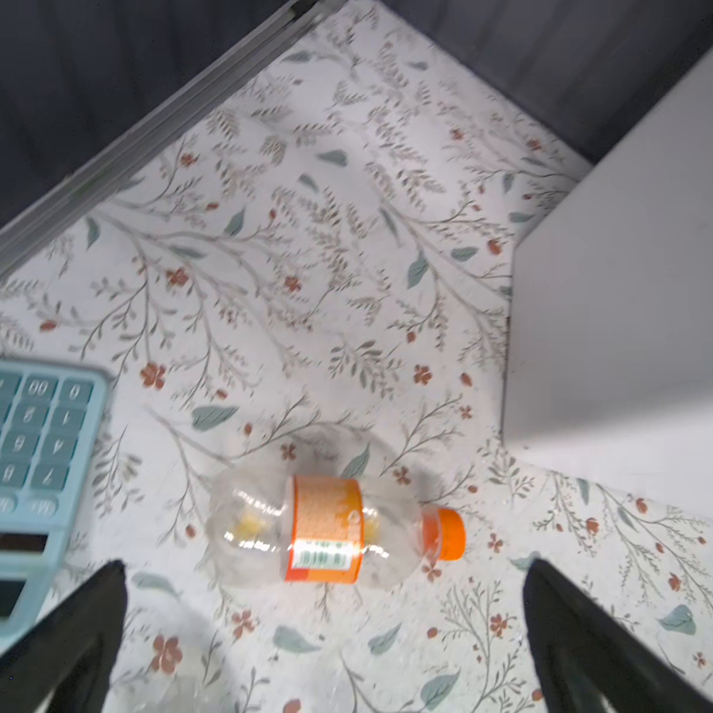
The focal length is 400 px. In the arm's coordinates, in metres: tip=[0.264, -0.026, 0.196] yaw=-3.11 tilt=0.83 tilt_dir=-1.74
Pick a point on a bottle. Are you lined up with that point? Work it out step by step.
Bottle: pixel (300, 528)
Where the gripper would land if lowered vertically: (267, 543)
Offset right in the picture ≈ 0.017 m
Offset up in the picture ≈ 0.006 m
Picture right, in the arm's axes = (cos(yaw), sin(yaw)) = (cos(-3.11), sin(-3.11)) = (-1.000, -0.032)
Picture up, in the arm's axes = (-sin(yaw), cos(yaw)) = (0.032, -1.000)
Move = offset right × picture right + offset up × picture up = 0.017 × (-1.000, -0.032) + 0.006 × (0.032, -1.000) = (-0.017, -0.007) m
Target = tip + move = (0.264, -0.026) + (-0.017, -0.007) = (0.247, -0.033) m
Length of the move = √((-0.017)² + (-0.007)²) = 0.018 m
Lined up (within 0.02 m)? 0.018 < 0.02, so yes
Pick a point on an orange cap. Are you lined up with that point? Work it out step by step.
Orange cap: pixel (451, 553)
Where the gripper would land if lowered vertically: (267, 543)
Offset right in the picture ≈ 0.115 m
Offset up in the picture ≈ -0.010 m
Picture right, in the arm's axes = (cos(yaw), sin(yaw)) = (cos(-3.11), sin(-3.11)) = (-1.000, -0.032)
Picture up, in the arm's axes = (-sin(yaw), cos(yaw)) = (0.032, -1.000)
Move = offset right × picture right + offset up × picture up = 0.115 × (-1.000, -0.032) + (-0.010) × (0.032, -1.000) = (-0.115, 0.006) m
Target = tip + move = (0.264, -0.026) + (-0.115, 0.006) = (0.149, -0.020) m
Length of the move = √((-0.115)² + 0.006²) = 0.115 m
Lined up (within 0.02 m)? 0.115 ≥ 0.02, so no
